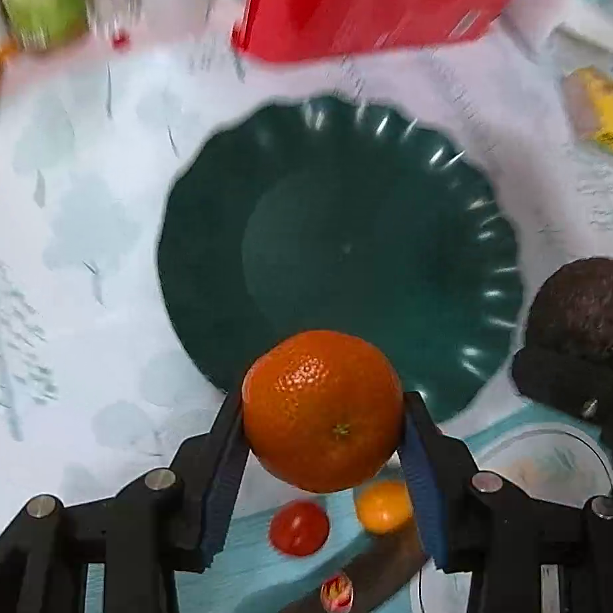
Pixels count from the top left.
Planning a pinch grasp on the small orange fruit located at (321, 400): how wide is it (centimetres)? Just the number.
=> 4.1
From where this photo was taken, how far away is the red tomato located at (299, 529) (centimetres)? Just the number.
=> 19.9
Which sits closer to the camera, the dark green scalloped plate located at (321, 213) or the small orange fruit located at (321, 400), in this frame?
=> small orange fruit
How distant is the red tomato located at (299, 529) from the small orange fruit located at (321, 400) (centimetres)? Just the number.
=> 14.7
